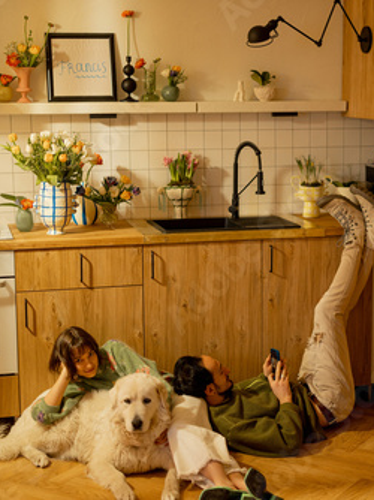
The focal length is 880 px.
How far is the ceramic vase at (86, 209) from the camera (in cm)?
454.7
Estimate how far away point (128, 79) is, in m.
4.660
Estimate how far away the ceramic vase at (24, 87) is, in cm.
453.9
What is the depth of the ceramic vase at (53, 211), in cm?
431.2
